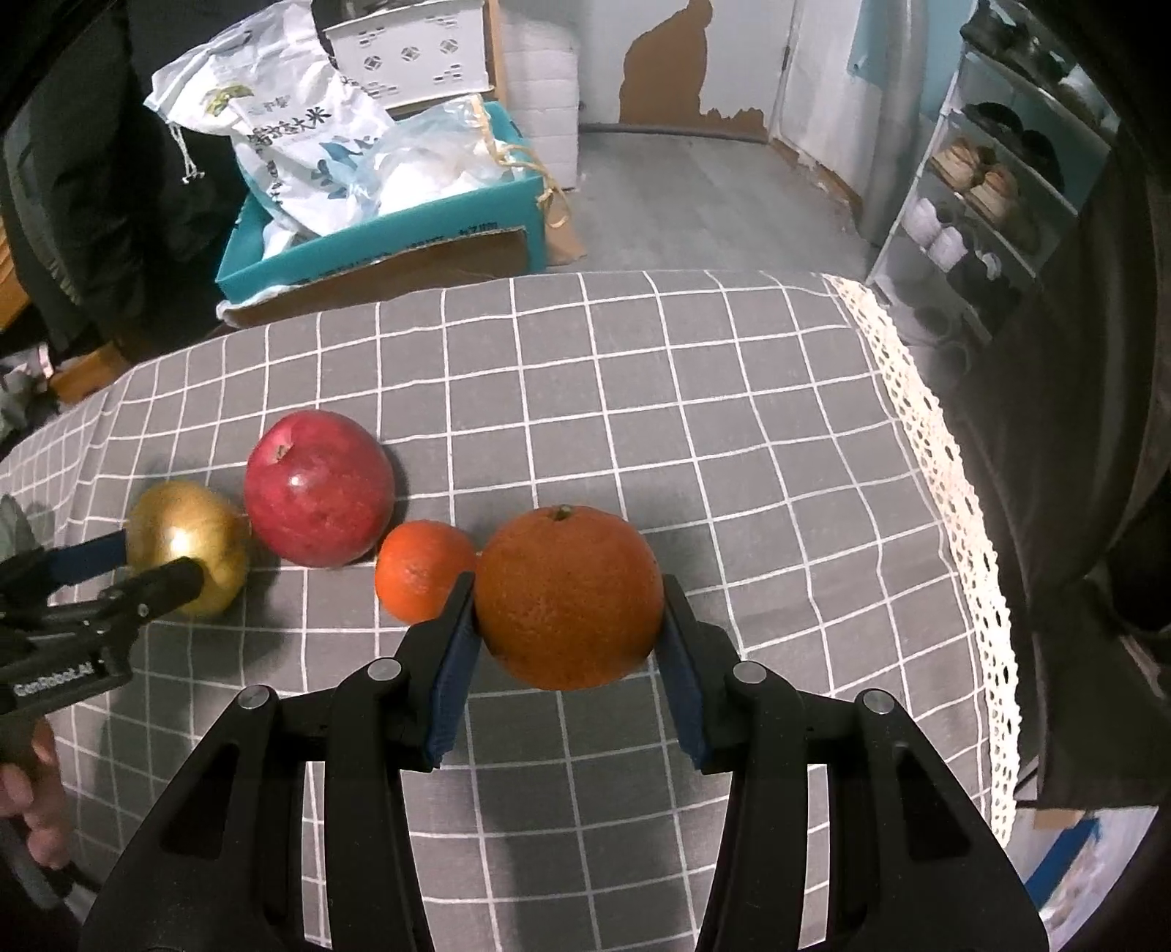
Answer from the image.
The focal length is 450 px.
In reality, the big orange at (567, 580) is 1.6 in wide.
The picture puts the red apple at a depth of 6.1 in.
